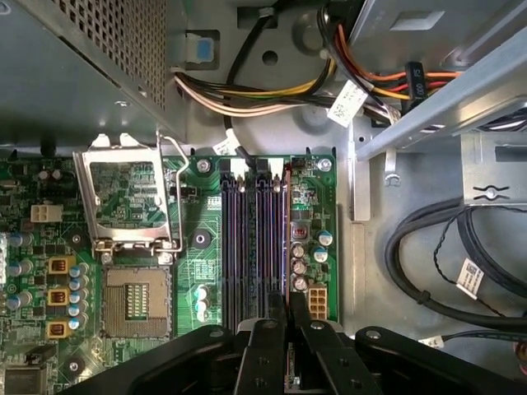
The camera is separated from the ram @ (286, 239) by 0.185 m.
The physical width of the open processor socket @ (131, 309) comes out to 0.040 m.
The distance between the camera and the open processor socket @ (131, 309) comes out to 0.191 m.
